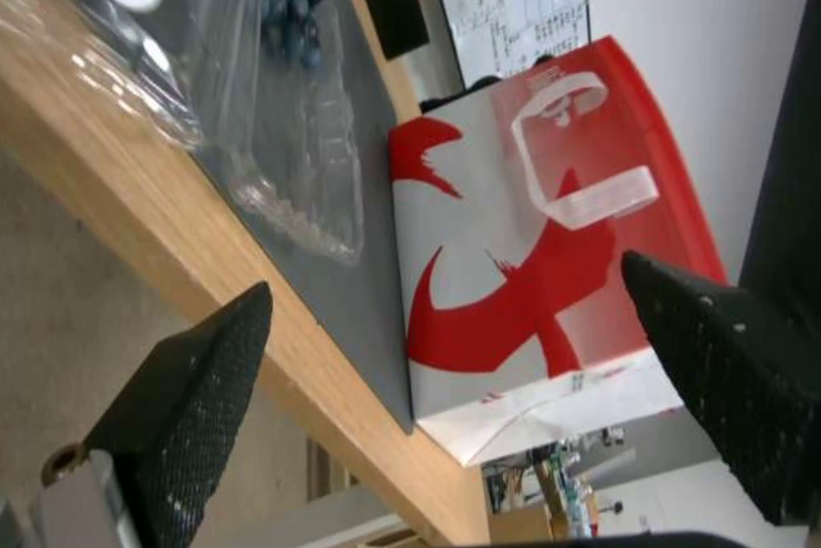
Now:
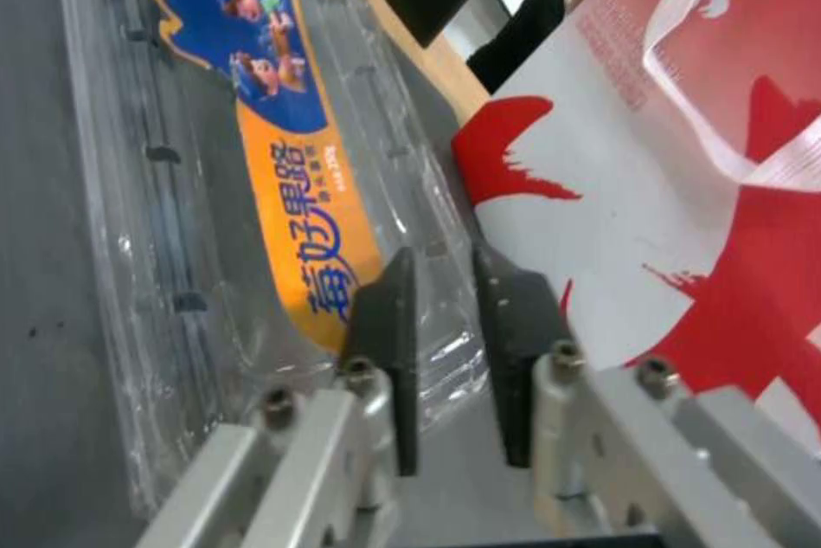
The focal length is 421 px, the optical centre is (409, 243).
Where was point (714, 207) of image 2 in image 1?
[531, 230]
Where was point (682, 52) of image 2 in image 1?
[538, 137]
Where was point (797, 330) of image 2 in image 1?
[551, 310]
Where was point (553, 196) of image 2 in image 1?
[445, 191]
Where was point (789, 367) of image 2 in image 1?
[542, 329]
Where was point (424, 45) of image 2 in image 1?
[387, 58]
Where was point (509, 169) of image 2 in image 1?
[422, 164]
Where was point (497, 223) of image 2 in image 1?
[405, 197]
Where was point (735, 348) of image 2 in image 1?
[520, 312]
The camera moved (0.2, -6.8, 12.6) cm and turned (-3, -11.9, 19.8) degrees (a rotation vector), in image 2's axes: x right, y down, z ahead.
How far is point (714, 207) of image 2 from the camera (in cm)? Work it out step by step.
In image 1: (531, 230)
Lens distortion: small
Corrected for the turn = (531, 230) rotated by (3, 11.9, -19.8) degrees = (615, 146)
Shift in x = 615 - 714 = -99 px
Pixels from centre = 615 - 409 = 206 px
Depth = (focal length × move right - pixels from centre × move ahead) / shift = (421 × 0.2 - 206 × 12.6) / (-99) = (84.2 - 2595.6) / (-99) = -2511.4 / (-99) = 25.4 cm
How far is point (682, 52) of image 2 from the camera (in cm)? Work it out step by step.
In image 1: (538, 137)
Lens distortion: small, but non-square pixels can throw off triangulation
Depth by eye ≈ 27.4 cm
